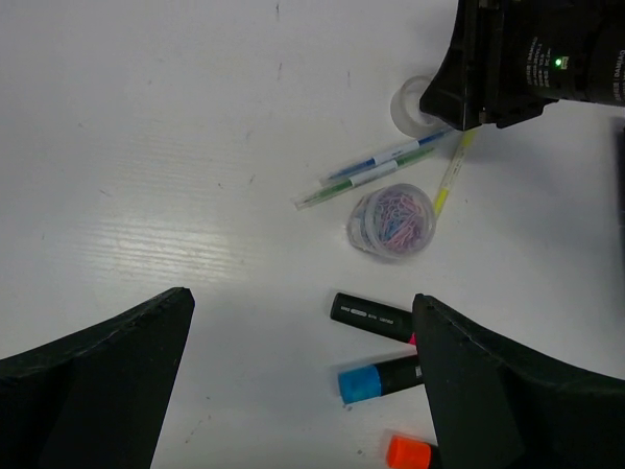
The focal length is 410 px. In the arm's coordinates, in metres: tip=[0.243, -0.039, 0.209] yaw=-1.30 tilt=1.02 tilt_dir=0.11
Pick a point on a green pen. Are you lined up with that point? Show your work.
Green pen: pixel (340, 187)
Going straight down, the gripper lands at: (250, 301)
Offset right in the image ~ 0.077 m
Offset up in the image ~ 0.102 m
Image right, in the arm's axes = (cos(yaw), sin(yaw)) = (cos(-1.30), sin(-1.30)) = (0.267, -0.964)
Image up, in the arm's axes = (-sin(yaw), cos(yaw)) = (0.964, 0.267)
Move = offset right * image right + offset up * image up = 0.077 * (0.267, -0.964) + 0.102 * (0.964, 0.267) = (0.119, -0.047) m
Goal = tip + move = (0.243, -0.039) + (0.119, -0.047) = (0.362, -0.086) m
Distance to move = sqrt(0.119**2 + (-0.047)**2) = 0.128 m
Lined up (within 0.02 m)? 0.128 >= 0.02, so no
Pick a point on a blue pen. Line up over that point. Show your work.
Blue pen: pixel (384, 157)
Going straight down, the gripper lands at: (250, 301)
Offset right in the image ~ 0.119 m
Offset up in the image ~ 0.133 m
Image right, in the arm's axes = (cos(yaw), sin(yaw)) = (cos(-1.30), sin(-1.30)) = (0.267, -0.964)
Image up, in the arm's axes = (-sin(yaw), cos(yaw)) = (0.964, 0.267)
Move = offset right * image right + offset up * image up = 0.119 * (0.267, -0.964) + 0.133 * (0.964, 0.267) = (0.160, -0.079) m
Goal = tip + move = (0.243, -0.039) + (0.160, -0.079) = (0.403, -0.118) m
Distance to move = sqrt(0.160**2 + (-0.079)**2) = 0.178 m
Lined up before the move (within 0.02 m)? 0.178 >= 0.02, so no
